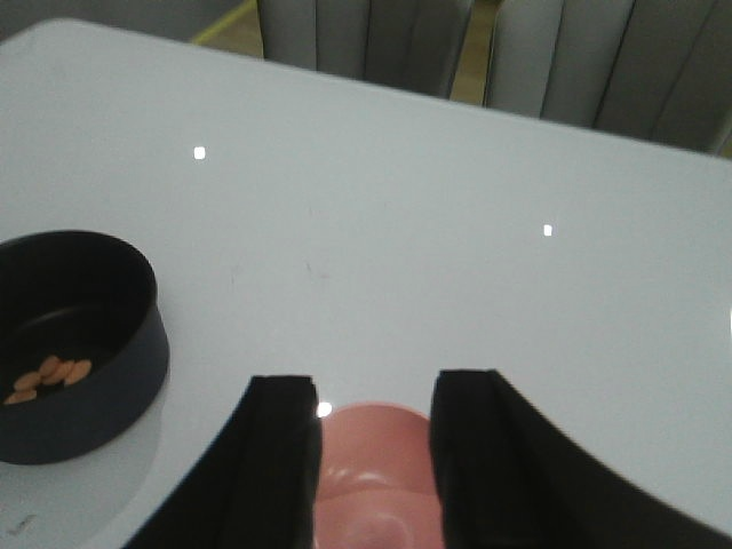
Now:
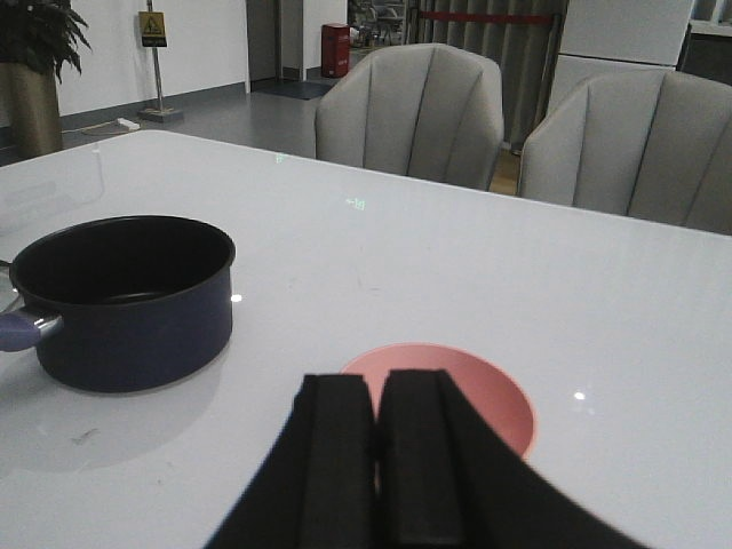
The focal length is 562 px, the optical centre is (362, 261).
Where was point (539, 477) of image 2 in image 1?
on the gripper
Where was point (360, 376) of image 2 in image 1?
on the gripper
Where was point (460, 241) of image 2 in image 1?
[420, 189]
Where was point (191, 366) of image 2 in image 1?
[126, 420]
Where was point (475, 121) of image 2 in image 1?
out of view
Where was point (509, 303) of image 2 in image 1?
[470, 281]
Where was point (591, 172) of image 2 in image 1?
[570, 46]
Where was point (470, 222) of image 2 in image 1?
[432, 156]
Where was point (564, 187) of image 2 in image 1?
[539, 65]
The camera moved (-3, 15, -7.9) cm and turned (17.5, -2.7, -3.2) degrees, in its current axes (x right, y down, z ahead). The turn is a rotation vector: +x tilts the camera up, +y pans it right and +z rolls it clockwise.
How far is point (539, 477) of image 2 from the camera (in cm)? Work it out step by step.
In image 1: it moves with the camera, so can't triangulate
Depth ≈ 7.8 cm
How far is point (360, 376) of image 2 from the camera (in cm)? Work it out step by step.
In image 1: it moves with the camera, so can't triangulate
Depth ≈ 10.9 cm
